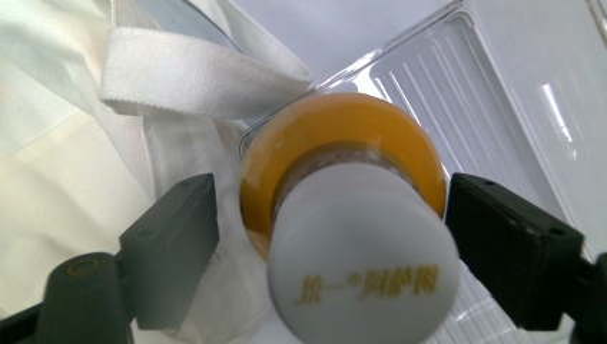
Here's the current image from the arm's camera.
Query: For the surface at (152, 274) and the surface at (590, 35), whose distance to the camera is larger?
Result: surface at (590, 35)
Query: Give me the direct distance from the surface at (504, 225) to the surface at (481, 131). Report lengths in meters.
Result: 0.164
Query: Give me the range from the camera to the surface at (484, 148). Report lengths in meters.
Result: 0.211
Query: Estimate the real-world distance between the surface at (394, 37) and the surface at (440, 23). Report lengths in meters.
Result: 0.030
